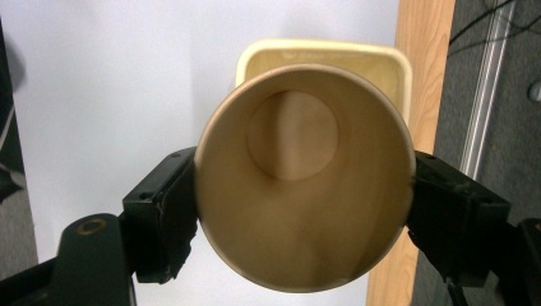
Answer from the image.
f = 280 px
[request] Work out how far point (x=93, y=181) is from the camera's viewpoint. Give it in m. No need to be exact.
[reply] 0.38 metres
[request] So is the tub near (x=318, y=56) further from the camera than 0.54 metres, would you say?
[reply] no
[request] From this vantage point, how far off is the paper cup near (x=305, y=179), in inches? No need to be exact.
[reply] 7 inches
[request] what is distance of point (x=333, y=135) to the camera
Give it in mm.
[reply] 160 millimetres
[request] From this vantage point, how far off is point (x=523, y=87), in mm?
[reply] 1119 millimetres
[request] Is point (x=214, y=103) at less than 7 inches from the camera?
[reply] no
